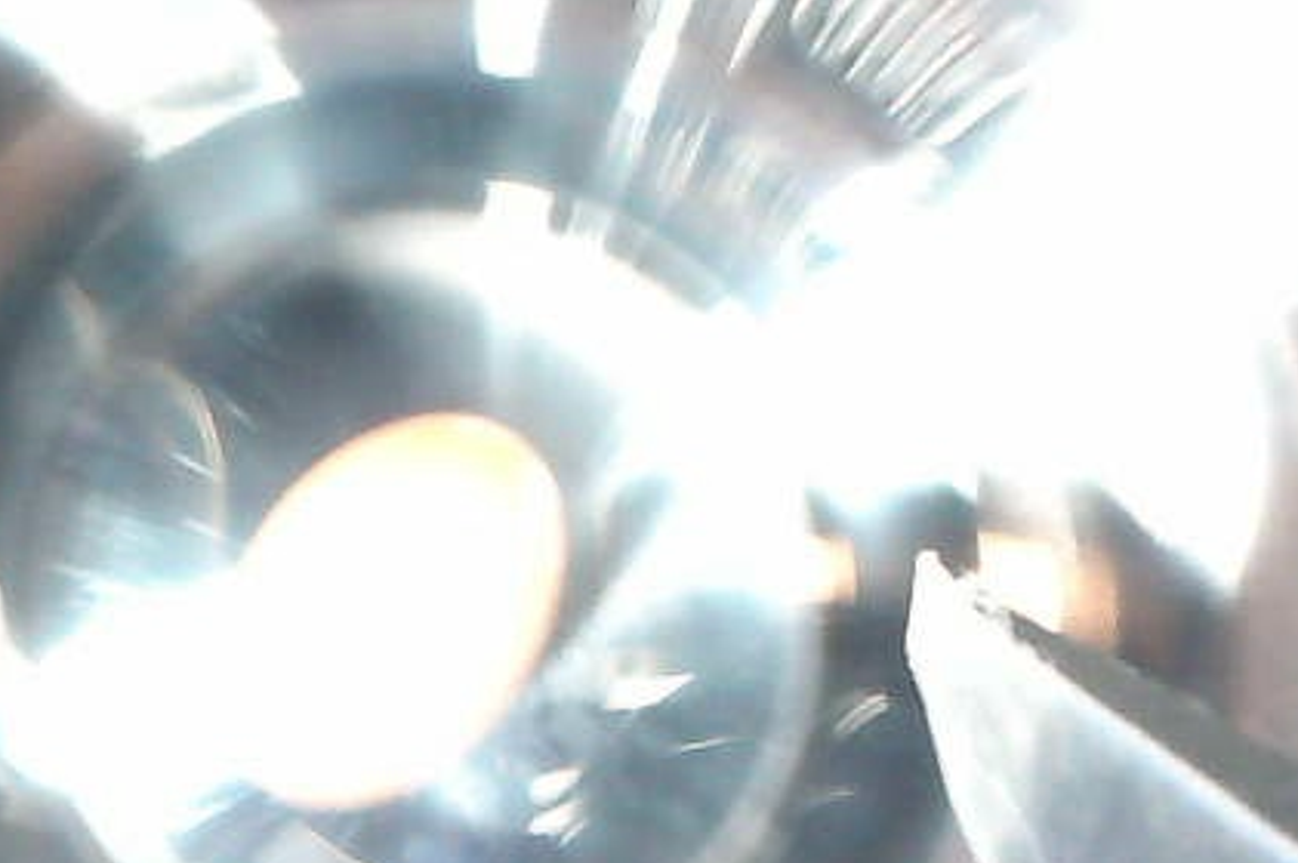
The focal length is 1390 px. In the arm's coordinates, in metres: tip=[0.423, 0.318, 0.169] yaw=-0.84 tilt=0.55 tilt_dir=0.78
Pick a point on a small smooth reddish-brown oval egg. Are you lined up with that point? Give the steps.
Small smooth reddish-brown oval egg: at (402, 599)
Where the gripper would land: (494, 596)
Offset right in the image ≈ -0.018 m
Offset up in the image ≈ 0.000 m
Image right, in the arm's axes = (cos(yaw), sin(yaw)) = (cos(-0.84), sin(-0.84)) = (0.667, -0.745)
Image up, in the arm's axes = (-sin(yaw), cos(yaw)) = (0.745, 0.667)
Move = offset right × image right + offset up × image up = -0.018 × (0.667, -0.745) + 0.000 × (0.745, 0.667) = (-0.012, 0.013) m
Goal = tip + move = (0.423, 0.318) + (-0.012, 0.013) = (0.411, 0.331) m
Distance to move = √((-0.012)² + 0.013²) = 0.018 m
Lined up (within 0.02 m)? 0.018 < 0.02, so yes
